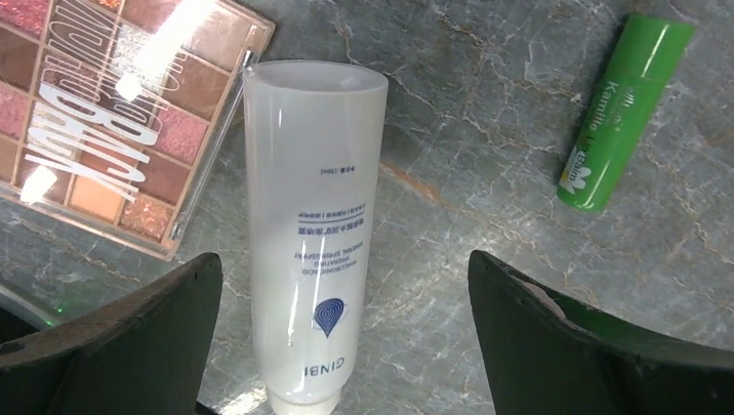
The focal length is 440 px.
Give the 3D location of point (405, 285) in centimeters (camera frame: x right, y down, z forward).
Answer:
(1.7, 3.5, 20.2)

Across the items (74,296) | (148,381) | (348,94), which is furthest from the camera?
(74,296)

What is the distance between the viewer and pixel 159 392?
97mm

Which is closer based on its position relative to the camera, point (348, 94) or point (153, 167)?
point (348, 94)

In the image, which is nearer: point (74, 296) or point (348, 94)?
point (348, 94)

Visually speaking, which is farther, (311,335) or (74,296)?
(74,296)

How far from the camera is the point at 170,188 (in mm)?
164

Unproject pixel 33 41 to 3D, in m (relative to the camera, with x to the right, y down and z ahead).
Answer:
(-0.107, -0.053, 0.136)

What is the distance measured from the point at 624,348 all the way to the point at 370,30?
0.12 meters

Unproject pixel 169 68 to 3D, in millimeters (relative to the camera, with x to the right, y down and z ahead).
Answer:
(-66, -46, 144)

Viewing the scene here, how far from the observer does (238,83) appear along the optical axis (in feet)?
0.49

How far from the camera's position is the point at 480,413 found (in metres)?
0.25

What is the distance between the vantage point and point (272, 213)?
0.445 ft

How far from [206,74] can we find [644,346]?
0.14m

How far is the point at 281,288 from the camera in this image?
0.15 metres

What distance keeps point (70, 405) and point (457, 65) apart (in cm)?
14.4

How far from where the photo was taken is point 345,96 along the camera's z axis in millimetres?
119

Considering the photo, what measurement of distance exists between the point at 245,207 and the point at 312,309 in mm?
55

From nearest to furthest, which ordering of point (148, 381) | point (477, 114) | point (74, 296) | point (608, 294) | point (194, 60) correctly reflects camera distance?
1. point (148, 381)
2. point (194, 60)
3. point (477, 114)
4. point (74, 296)
5. point (608, 294)

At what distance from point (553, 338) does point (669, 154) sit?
0.432 ft

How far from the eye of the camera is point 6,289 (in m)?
0.19

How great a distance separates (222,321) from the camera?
20.5 centimetres

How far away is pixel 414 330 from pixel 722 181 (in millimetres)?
145
